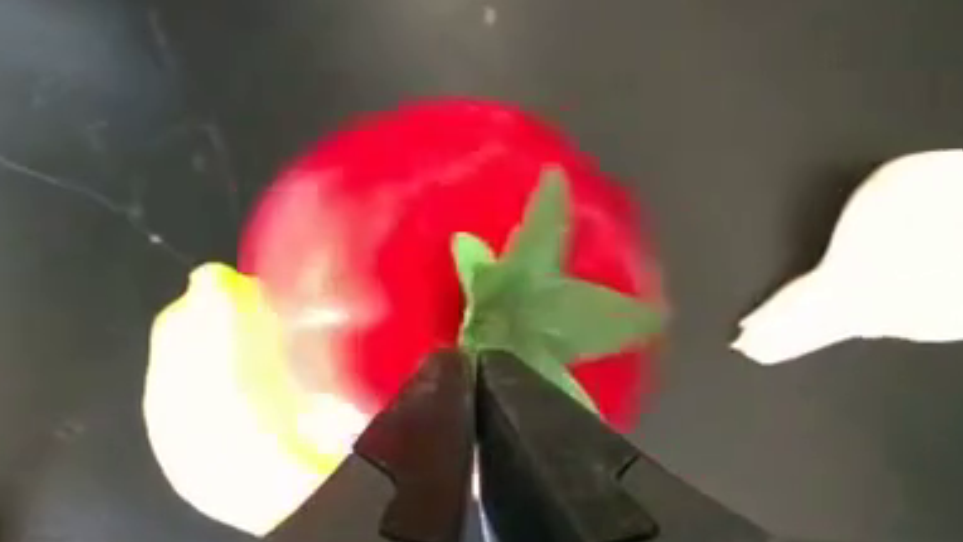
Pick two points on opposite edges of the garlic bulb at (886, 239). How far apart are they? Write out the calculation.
True span ≈ 4.0 cm
Edge pixels: (878, 170), (897, 335)
Span in the image = √((897 − 878)² + (335 − 170)²) = 166 px
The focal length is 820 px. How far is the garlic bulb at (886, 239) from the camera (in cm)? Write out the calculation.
Depth = focal length × true span / span in the image = 820 × 4.0 / 166 = 19.8 cm
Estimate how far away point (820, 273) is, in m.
0.21
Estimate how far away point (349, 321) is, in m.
0.12
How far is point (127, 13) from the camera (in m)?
0.24
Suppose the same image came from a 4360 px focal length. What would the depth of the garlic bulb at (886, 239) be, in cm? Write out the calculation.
Depth = focal length × true span / span in the image = 4360 × 4.0 / 166 = 105.1 cm
